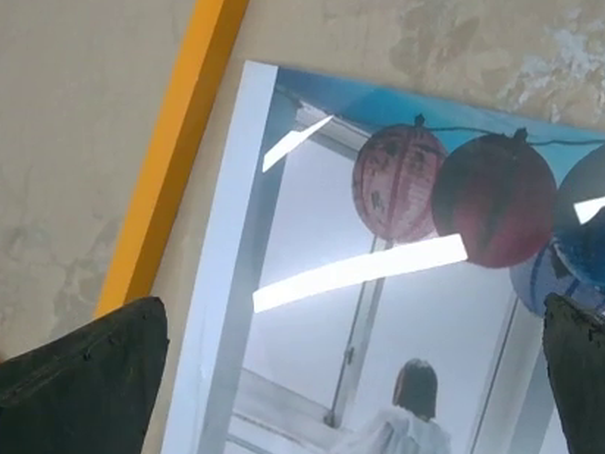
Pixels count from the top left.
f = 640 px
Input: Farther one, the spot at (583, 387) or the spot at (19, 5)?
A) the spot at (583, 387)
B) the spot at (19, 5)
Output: B
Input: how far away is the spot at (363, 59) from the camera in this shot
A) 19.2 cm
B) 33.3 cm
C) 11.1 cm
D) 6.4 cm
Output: B
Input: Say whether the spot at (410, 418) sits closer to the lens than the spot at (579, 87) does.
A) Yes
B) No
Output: B
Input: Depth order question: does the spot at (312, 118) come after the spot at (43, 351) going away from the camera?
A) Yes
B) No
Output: A
